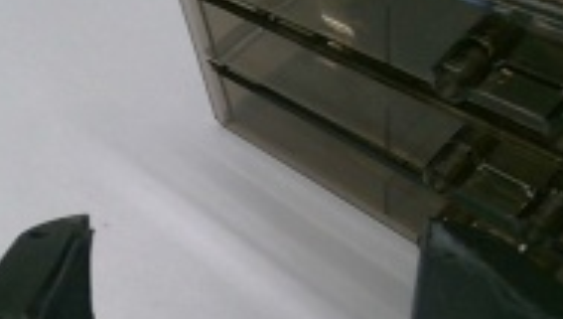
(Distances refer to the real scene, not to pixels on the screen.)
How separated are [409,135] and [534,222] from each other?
3.8 centimetres

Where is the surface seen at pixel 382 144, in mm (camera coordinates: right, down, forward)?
(28, -4, 194)

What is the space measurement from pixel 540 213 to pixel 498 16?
52mm

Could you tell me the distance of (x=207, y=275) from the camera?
22.1 centimetres

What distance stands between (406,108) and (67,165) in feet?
0.493

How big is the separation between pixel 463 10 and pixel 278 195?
0.367 feet

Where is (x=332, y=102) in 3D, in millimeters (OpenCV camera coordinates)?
(14, -16, 198)

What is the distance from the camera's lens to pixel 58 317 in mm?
75

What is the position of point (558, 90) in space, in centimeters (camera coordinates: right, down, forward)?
(5.4, -1.3, 13.7)

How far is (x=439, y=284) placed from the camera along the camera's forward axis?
0.098 metres

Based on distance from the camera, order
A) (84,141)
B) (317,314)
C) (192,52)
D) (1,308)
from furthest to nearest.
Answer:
1. (192,52)
2. (84,141)
3. (317,314)
4. (1,308)

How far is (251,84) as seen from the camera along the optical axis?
0.224 metres

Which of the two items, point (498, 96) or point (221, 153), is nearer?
point (498, 96)

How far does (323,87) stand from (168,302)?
8.8 cm

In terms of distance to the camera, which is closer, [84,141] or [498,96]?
[498,96]

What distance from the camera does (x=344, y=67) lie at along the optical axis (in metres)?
0.182

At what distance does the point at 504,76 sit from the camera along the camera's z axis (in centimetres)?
14.3

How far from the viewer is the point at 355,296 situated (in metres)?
0.208

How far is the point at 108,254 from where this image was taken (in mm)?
232

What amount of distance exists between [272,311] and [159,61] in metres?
0.137

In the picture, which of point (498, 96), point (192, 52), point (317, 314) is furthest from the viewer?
point (192, 52)

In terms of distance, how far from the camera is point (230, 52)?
0.715 feet

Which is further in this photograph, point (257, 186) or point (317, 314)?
point (257, 186)
